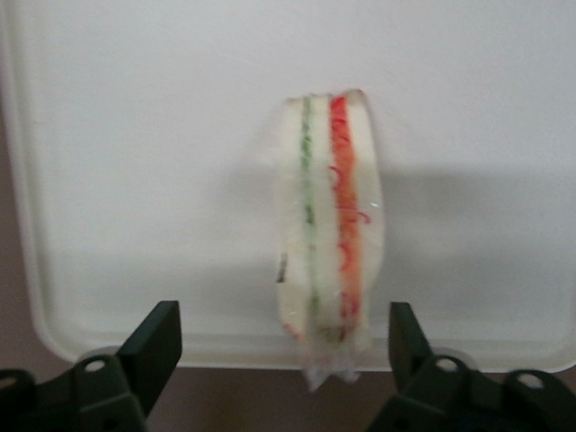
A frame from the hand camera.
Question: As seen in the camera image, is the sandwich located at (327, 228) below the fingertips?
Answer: No.

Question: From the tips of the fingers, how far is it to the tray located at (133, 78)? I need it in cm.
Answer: The tray located at (133, 78) is located 17.5 cm from the end effector's fingertips.

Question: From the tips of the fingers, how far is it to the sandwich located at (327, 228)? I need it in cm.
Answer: The sandwich located at (327, 228) is located 7.7 cm from the end effector's fingertips.

